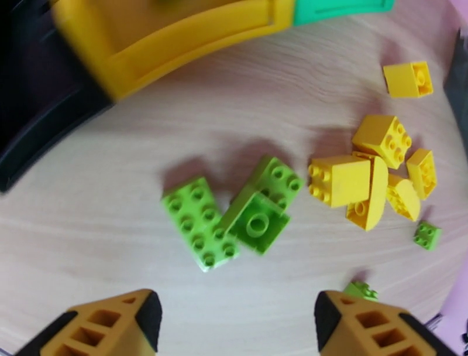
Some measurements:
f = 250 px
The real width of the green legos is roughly 30 mm.
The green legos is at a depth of 163 mm.
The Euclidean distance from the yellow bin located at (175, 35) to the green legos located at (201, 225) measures 119 mm.
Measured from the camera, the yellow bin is 109 mm away.
